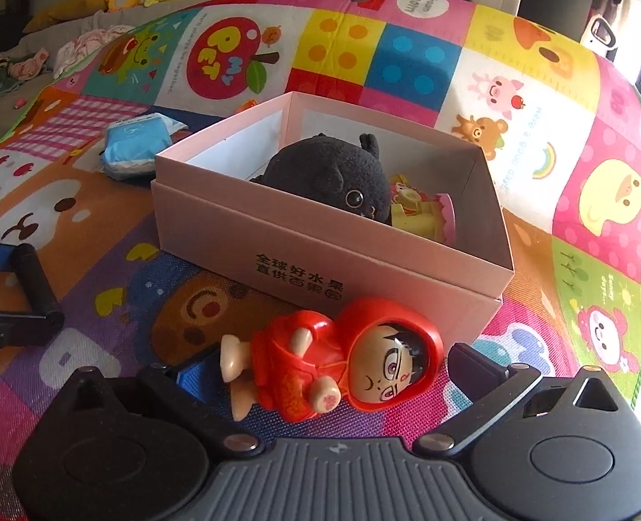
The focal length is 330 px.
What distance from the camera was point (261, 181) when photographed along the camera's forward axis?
215 mm

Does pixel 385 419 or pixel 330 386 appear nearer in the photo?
pixel 330 386

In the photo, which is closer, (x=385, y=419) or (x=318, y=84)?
(x=385, y=419)

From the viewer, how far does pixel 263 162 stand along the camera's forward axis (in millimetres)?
306

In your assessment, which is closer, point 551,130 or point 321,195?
point 321,195

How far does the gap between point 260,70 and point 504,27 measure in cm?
33.9

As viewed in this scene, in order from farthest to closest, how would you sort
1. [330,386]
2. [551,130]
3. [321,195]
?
1. [551,130]
2. [321,195]
3. [330,386]

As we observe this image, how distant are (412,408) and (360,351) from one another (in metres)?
0.067

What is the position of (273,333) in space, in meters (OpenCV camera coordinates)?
(-0.016, 0.025, 0.110)

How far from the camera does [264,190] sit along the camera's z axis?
0.150 m

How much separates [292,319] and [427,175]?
9.61 inches

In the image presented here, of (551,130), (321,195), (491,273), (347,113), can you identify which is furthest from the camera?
(551,130)

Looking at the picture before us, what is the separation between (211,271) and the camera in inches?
7.76

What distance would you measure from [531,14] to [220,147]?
0.879m

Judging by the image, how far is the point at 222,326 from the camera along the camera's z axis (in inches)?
6.74

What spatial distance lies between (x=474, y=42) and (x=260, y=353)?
16.83 inches

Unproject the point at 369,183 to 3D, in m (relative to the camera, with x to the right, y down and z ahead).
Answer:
(0.028, -0.044, 0.187)

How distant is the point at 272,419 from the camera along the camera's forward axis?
0.432 feet

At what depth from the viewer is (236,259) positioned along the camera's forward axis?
181 mm

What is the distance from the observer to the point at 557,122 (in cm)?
31.8

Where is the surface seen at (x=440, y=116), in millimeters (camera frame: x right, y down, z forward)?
(147, -180, 365)

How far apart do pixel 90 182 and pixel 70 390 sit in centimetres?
27.0

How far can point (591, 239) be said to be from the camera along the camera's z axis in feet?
1.167
